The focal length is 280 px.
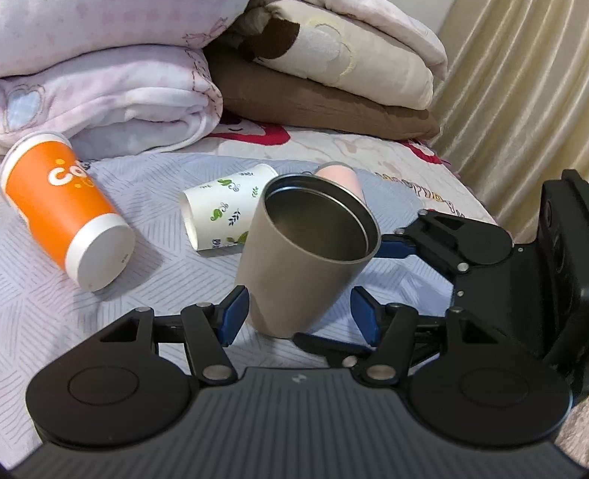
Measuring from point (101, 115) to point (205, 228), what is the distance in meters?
0.207

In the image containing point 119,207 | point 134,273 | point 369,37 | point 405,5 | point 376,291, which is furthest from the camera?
point 405,5

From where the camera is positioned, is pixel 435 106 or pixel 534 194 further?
pixel 435 106

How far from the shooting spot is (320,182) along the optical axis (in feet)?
0.576

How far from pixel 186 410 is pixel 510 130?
117.6 centimetres

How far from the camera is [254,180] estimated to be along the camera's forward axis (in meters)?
0.230

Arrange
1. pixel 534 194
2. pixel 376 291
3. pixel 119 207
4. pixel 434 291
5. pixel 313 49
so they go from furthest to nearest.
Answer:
1. pixel 534 194
2. pixel 313 49
3. pixel 434 291
4. pixel 376 291
5. pixel 119 207

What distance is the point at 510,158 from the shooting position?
760mm

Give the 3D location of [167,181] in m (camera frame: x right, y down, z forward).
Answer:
(-0.140, -0.063, 0.280)

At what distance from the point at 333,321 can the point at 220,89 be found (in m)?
0.393

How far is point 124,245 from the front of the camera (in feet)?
0.576

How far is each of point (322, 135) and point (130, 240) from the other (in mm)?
467

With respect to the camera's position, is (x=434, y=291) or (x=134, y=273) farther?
(x=434, y=291)

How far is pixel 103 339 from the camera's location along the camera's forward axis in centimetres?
7.0

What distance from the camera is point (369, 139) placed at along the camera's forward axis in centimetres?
61.9

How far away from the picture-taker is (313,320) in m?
0.181

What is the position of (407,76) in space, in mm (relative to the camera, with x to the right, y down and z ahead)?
(263, -375, 525)

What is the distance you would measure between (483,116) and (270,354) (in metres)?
1.186

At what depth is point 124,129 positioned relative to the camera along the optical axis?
0.279m

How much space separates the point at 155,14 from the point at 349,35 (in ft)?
1.192

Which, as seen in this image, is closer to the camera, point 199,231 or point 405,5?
point 199,231

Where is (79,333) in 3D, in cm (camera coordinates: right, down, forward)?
(-15.0, 6.8, 14.3)

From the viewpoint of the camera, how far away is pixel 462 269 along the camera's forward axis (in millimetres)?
151
